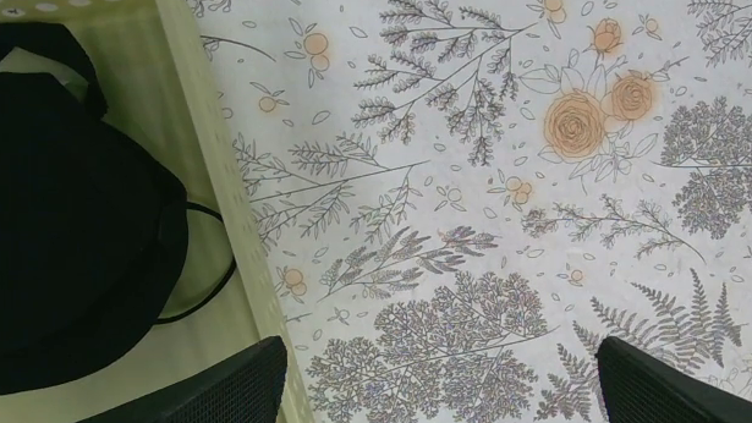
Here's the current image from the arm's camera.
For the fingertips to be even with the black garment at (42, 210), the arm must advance 0.09 m.
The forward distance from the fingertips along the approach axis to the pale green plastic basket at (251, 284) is 0.06 m.
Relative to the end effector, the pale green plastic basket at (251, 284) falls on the left.
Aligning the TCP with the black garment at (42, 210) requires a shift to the left.
